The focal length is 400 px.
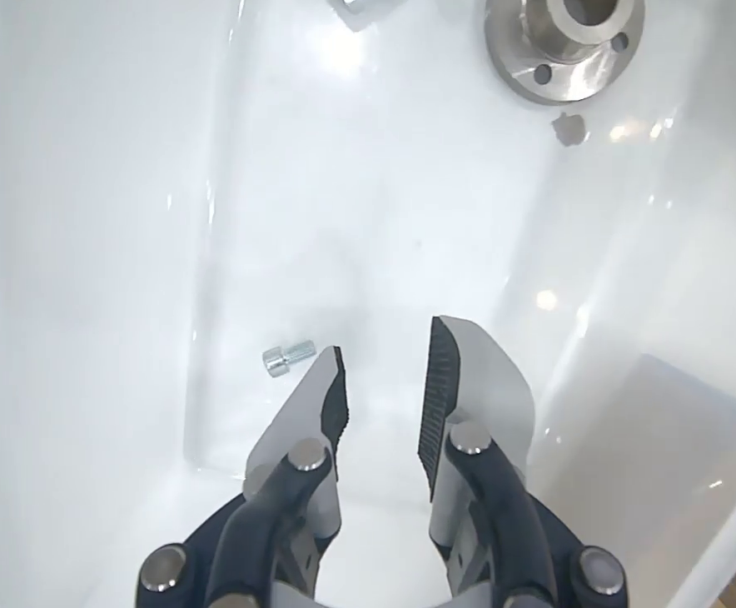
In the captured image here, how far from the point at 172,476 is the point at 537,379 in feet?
0.613

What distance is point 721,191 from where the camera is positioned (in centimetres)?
15.7

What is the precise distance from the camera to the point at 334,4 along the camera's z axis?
5.67 inches

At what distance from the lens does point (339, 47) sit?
0.148 meters

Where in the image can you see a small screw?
(289, 357)

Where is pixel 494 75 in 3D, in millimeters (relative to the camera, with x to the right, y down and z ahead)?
(47, -85, 149)

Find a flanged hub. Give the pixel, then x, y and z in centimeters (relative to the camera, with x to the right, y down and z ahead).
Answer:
(564, 32), at (6.3, -8.8, 12.5)

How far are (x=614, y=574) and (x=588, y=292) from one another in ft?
0.442

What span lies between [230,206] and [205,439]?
0.369ft

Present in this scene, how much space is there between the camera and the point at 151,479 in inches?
7.65

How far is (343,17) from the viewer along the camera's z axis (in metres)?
0.145

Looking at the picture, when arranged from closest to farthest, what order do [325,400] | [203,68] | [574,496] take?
1. [325,400]
2. [203,68]
3. [574,496]

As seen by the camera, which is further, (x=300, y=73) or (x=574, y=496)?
(x=574, y=496)

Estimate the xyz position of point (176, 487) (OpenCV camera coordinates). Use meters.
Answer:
(-0.098, 0.094, 0.204)

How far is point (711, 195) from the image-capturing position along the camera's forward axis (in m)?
0.158

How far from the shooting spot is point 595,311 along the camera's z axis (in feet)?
0.573

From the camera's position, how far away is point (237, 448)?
19.9 centimetres

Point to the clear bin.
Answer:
[88, 142]

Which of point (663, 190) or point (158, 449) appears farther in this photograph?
point (158, 449)

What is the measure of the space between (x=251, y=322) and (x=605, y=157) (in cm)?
16.5
